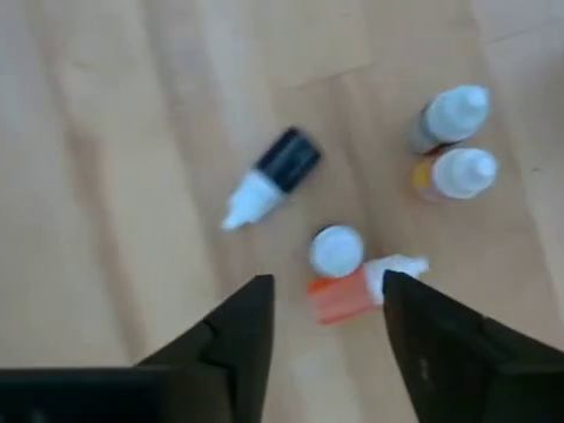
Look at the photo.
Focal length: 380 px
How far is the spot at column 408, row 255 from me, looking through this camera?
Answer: Its depth is about 6.4 in.
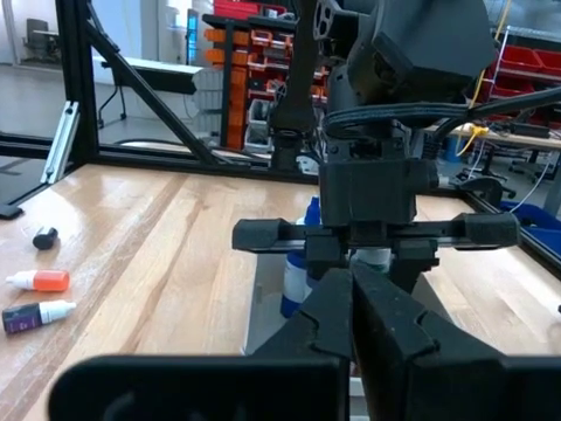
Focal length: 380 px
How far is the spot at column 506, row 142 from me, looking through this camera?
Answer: Its depth is about 85.6 in.
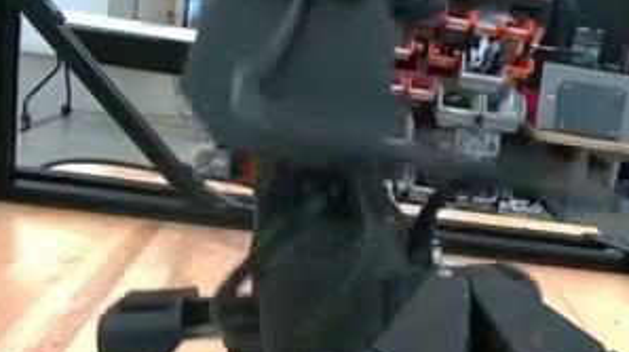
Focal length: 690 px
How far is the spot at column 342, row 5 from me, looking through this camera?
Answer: Its depth is about 8.3 in.
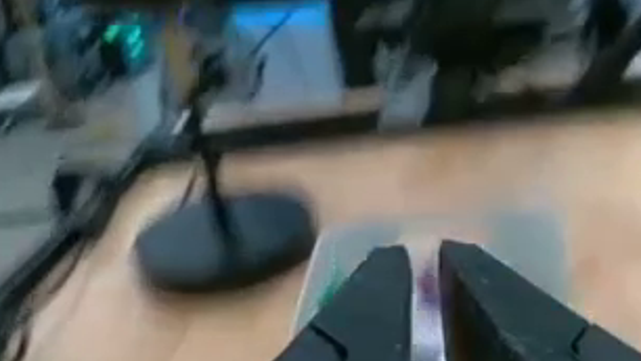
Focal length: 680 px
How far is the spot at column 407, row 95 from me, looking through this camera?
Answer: Its depth is about 31.0 in.
